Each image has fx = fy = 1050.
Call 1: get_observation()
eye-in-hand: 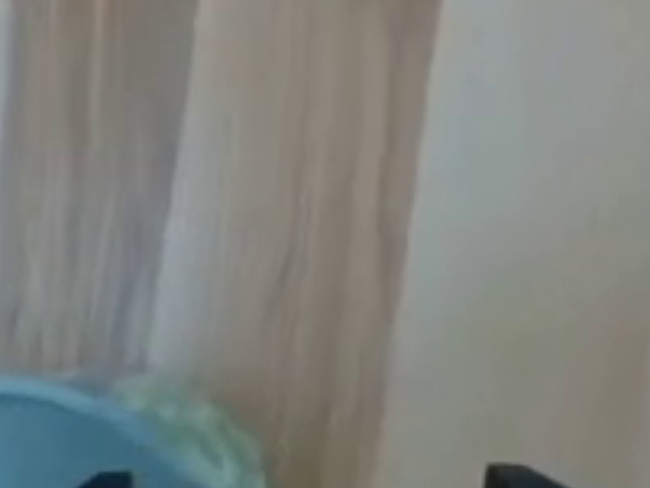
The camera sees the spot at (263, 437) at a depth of 18.4 centimetres.
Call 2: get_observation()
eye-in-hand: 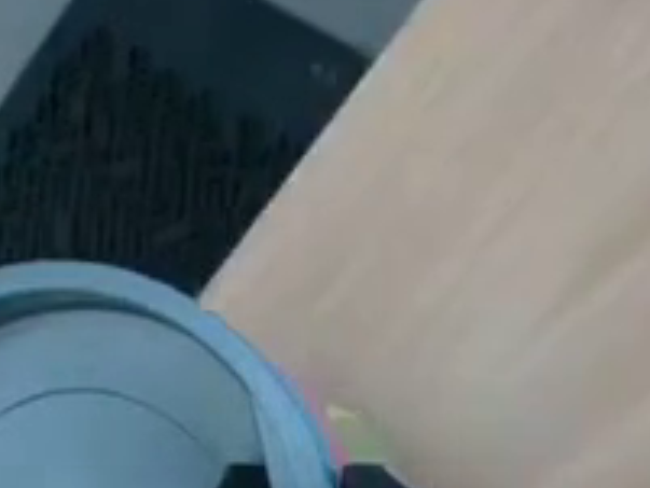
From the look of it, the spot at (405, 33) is 18.6 centimetres from the camera.
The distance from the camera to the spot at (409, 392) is 16.9 centimetres.
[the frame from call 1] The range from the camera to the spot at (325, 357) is 18.6 centimetres.
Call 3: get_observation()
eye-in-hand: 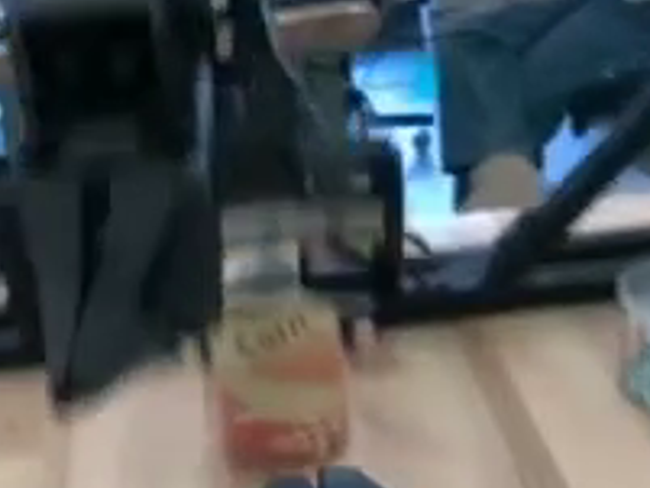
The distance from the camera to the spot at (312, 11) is 183.7 centimetres.
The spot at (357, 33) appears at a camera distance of 184.9 centimetres.
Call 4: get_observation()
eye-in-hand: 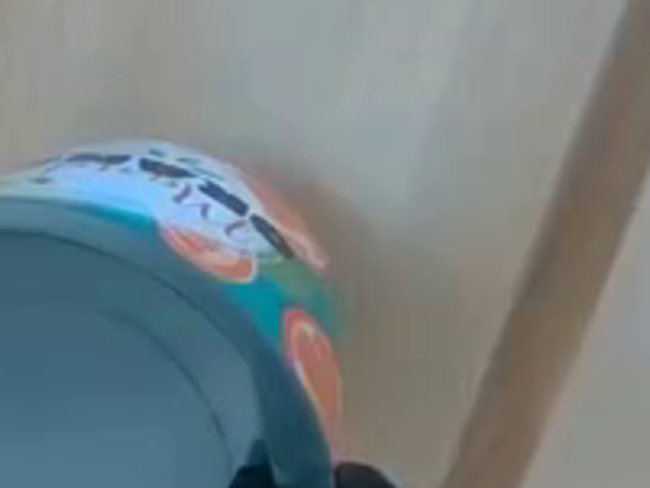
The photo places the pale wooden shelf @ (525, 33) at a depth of 17.6 centimetres.
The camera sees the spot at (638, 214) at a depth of 31.2 centimetres.
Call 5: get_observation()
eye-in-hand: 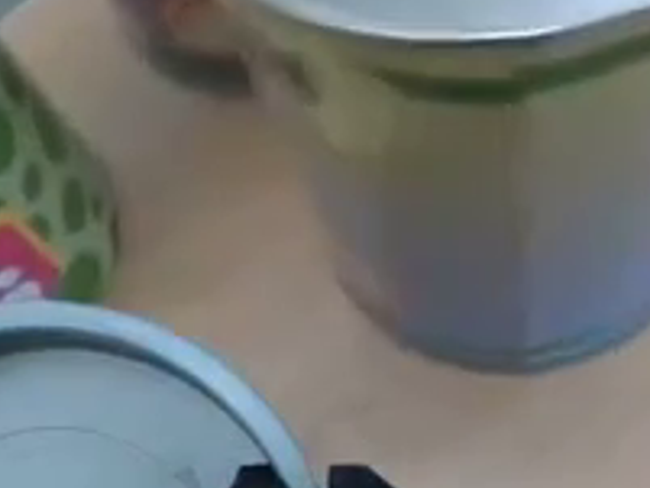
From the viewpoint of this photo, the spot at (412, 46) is 9.7 centimetres away.
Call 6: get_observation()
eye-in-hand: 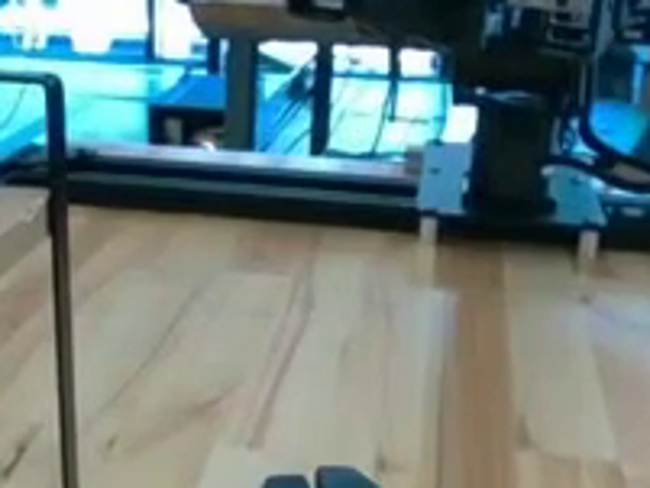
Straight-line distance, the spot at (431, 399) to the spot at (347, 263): 18.8 centimetres.
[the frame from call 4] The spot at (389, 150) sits 18.0 centimetres from the camera.
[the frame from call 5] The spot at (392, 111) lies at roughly 10.9 centimetres from the camera.
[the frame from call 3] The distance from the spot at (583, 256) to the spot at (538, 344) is 9.4 centimetres.
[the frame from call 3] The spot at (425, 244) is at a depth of 74.1 centimetres.
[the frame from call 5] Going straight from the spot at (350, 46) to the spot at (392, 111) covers 1.1 centimetres.
